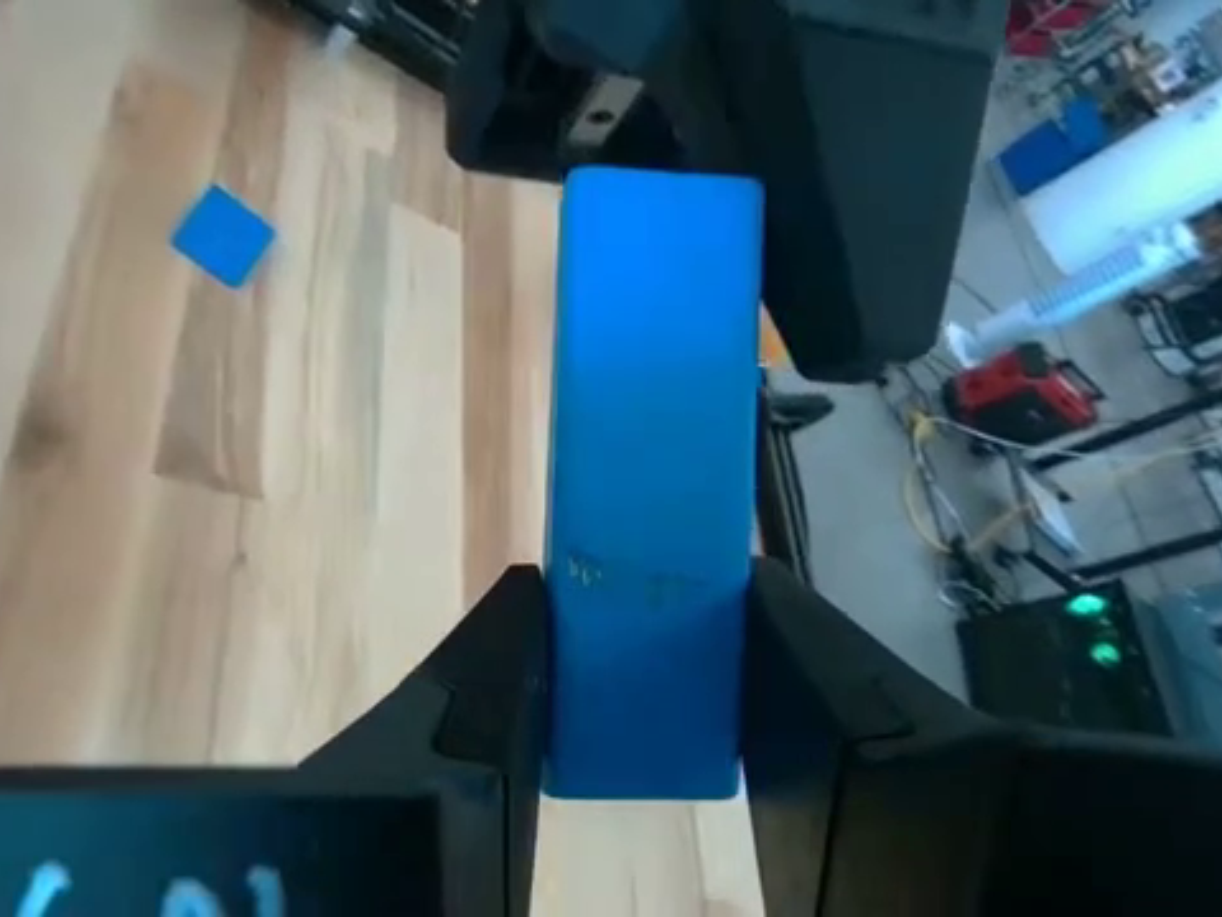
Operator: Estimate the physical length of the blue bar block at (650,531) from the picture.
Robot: It comes to about 7.4 cm.
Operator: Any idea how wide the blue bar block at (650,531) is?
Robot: Maybe 2.4 cm.
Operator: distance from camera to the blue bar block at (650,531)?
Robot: The depth is 9.8 cm.
